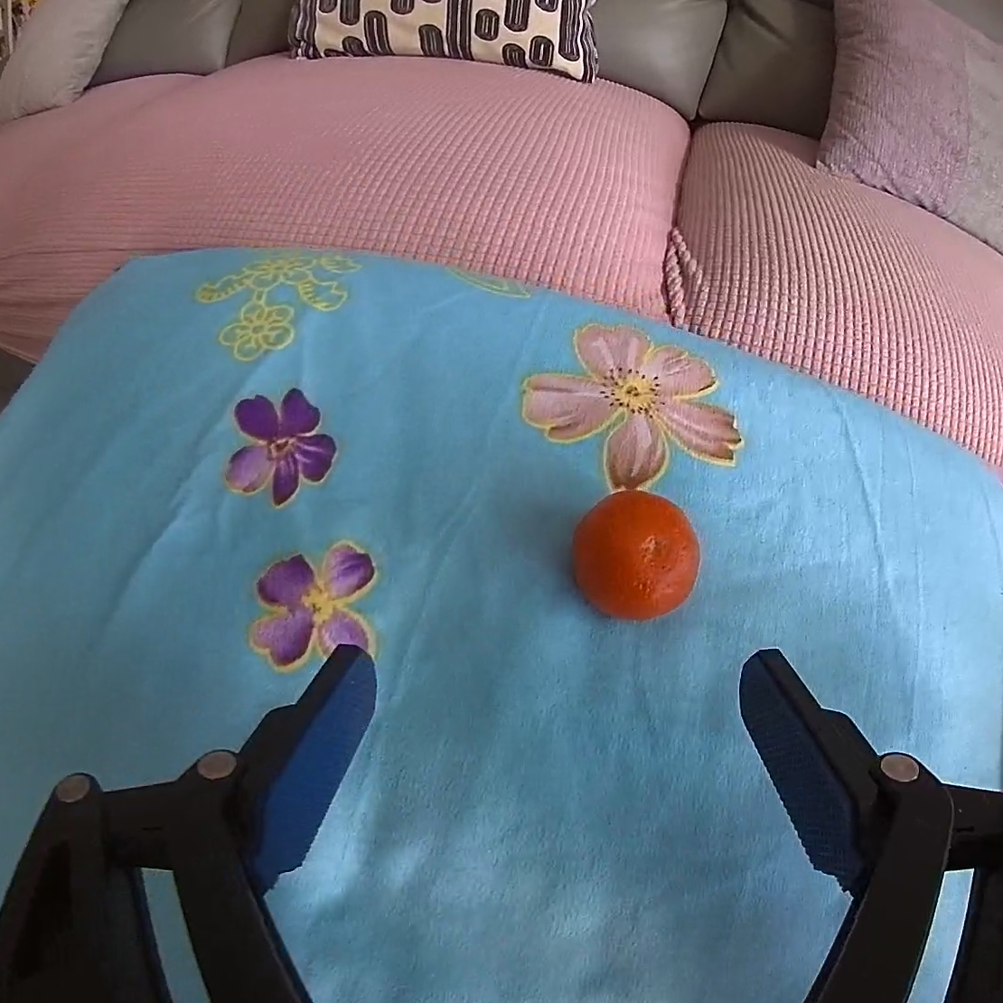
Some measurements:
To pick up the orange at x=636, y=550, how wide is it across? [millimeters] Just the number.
36
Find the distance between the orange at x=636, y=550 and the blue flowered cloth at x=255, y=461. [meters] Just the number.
0.127
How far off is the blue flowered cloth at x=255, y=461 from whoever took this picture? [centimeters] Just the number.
16.8
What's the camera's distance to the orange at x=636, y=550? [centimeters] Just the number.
14.8
